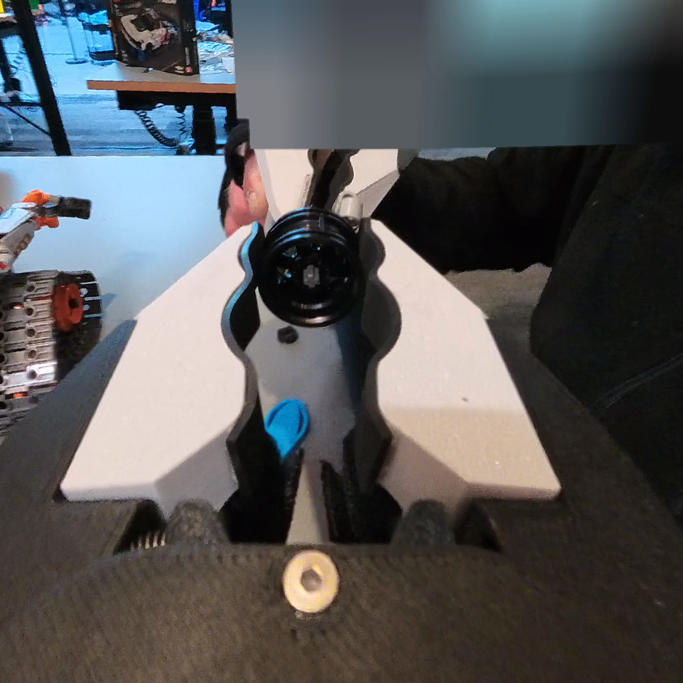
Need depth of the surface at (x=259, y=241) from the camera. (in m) 0.120
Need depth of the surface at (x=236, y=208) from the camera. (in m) 0.241
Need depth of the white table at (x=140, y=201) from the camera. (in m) 0.494
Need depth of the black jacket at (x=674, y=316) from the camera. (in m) 0.218
